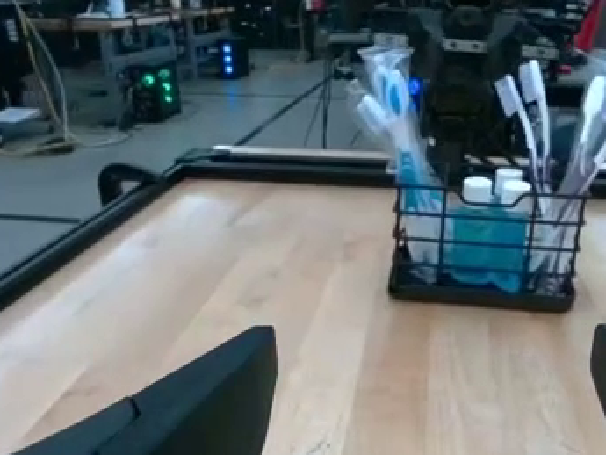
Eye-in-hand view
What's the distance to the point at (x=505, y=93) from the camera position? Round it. 47 centimeters
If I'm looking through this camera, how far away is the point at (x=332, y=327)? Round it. 45 centimeters
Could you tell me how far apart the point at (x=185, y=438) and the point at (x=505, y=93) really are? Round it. 46 centimeters
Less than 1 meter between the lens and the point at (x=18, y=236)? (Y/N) N
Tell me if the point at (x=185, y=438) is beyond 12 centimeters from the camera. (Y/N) N
